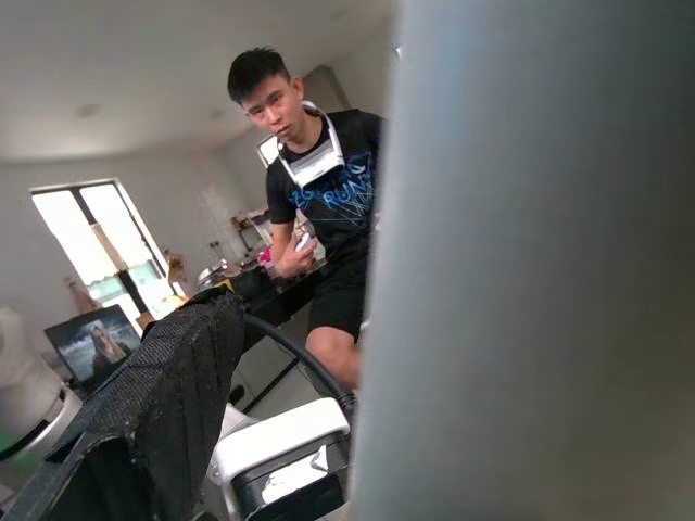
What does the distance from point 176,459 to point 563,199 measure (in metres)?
0.07

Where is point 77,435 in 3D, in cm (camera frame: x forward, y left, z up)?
(6.1, 3.8, -2.4)

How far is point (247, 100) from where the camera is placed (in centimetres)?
102.7

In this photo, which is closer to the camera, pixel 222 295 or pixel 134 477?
pixel 134 477

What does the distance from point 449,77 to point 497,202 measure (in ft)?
0.06

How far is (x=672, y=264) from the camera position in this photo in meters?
0.05

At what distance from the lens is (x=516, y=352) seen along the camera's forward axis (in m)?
0.06

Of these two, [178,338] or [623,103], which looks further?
[178,338]

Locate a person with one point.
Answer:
(320,206)

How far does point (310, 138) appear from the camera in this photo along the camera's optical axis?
3.812ft

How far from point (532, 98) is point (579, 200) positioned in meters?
0.01

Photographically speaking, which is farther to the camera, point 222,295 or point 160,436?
point 222,295

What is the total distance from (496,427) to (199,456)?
52mm

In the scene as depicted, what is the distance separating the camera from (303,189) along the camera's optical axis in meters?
1.23

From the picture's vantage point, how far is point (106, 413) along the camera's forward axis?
2.53 inches

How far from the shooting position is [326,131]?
1.18 metres

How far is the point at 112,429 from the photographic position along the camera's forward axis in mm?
61

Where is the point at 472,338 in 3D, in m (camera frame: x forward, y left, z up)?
(0.055, -0.015, -0.010)
